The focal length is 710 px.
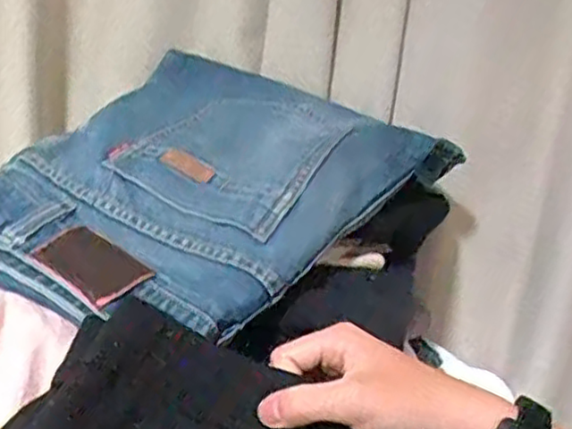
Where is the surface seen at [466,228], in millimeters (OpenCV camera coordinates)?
(203, 16, 802)

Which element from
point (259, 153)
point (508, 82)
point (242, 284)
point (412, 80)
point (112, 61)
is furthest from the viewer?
point (112, 61)

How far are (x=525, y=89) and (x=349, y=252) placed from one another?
0.741 feet

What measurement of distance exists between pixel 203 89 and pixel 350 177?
7.63 inches

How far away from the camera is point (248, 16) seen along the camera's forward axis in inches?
29.54

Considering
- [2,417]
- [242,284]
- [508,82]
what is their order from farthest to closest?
[508,82] > [242,284] > [2,417]

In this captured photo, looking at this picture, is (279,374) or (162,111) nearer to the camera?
(279,374)

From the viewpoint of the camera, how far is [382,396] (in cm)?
39.8

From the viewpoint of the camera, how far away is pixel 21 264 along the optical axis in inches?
19.83

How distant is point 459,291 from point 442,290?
2.4 centimetres

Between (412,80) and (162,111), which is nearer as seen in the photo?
(162,111)

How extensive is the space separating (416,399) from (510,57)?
0.325 m

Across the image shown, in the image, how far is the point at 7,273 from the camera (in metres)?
0.497

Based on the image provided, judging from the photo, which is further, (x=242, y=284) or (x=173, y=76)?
(x=173, y=76)

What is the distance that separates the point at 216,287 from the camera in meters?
0.484

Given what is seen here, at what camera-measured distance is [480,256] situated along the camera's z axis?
86.0cm

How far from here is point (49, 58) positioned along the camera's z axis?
822 millimetres

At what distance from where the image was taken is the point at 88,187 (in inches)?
22.41

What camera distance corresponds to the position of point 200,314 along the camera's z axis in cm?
46.6

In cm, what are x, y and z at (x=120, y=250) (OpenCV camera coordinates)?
(-12.3, 2.7, 52.1)

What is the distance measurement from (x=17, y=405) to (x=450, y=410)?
0.248 m

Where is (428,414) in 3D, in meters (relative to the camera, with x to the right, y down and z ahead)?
(0.080, 0.112, 0.397)

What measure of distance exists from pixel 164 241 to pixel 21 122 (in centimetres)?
42.2
